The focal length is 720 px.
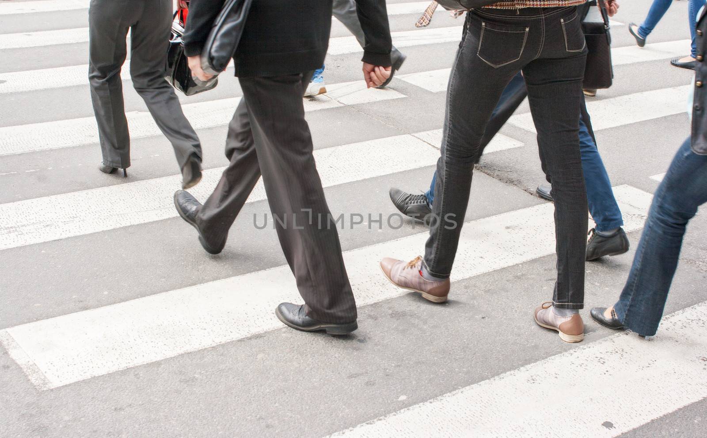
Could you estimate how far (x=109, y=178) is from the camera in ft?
15.7

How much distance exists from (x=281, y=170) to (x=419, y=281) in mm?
919

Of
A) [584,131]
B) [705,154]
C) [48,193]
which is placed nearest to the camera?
[705,154]

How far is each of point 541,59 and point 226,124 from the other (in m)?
3.40

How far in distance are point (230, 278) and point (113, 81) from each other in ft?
5.56

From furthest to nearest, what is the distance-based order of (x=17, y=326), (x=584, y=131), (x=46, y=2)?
(x=46, y=2)
(x=584, y=131)
(x=17, y=326)

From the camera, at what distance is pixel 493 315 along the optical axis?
334 centimetres

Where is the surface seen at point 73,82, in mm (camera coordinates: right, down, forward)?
(-2540, -1233, 6555)

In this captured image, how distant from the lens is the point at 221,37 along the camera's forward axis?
2521 millimetres

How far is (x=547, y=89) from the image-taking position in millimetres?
2852

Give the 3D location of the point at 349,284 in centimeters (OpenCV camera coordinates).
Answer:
(-2, 27, 303)

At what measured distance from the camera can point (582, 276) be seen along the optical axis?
3.06 m

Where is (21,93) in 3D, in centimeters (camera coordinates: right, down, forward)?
(-287, -108, 625)

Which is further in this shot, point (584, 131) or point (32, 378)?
point (584, 131)

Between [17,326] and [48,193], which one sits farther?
[48,193]

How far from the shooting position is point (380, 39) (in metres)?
2.91

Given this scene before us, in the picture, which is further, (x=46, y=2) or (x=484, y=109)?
(x=46, y=2)

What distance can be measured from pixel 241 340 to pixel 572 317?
1.43 metres

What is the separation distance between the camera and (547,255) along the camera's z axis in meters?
3.94

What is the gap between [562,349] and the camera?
310 cm

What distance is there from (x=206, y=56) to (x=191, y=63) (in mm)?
158

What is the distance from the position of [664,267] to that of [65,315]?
2.58m

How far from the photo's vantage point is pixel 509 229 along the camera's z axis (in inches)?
167
